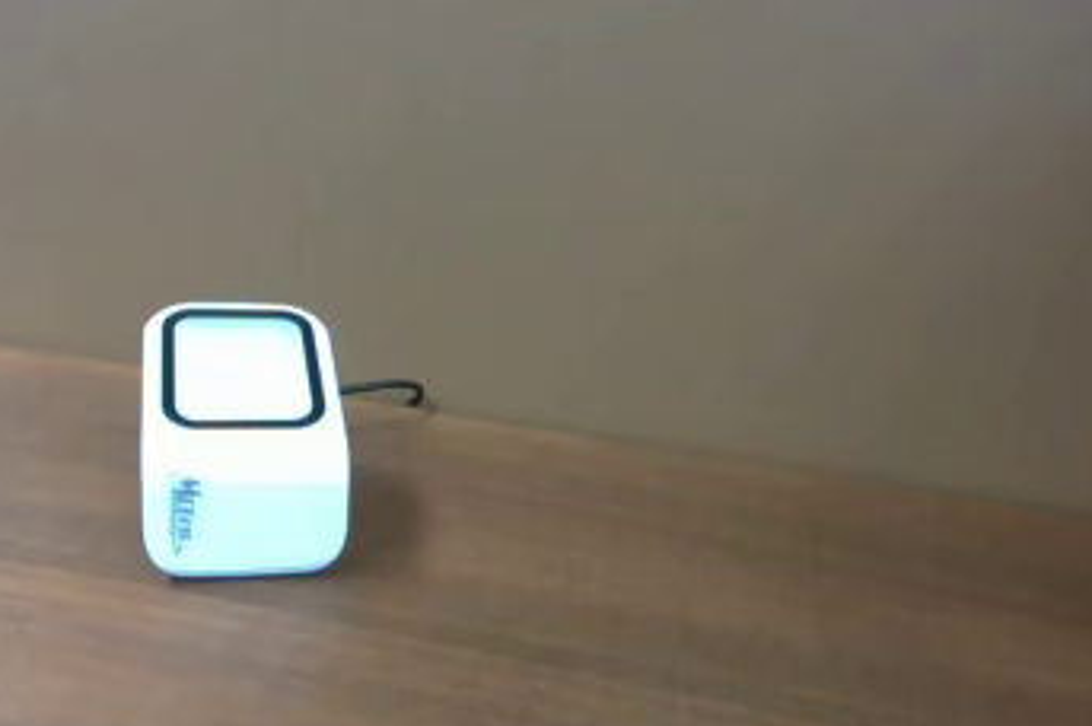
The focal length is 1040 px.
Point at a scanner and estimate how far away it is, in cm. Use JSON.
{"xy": [246, 441], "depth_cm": 44.7}
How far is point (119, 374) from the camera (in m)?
0.65
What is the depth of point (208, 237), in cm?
62.6
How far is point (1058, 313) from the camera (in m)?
0.56
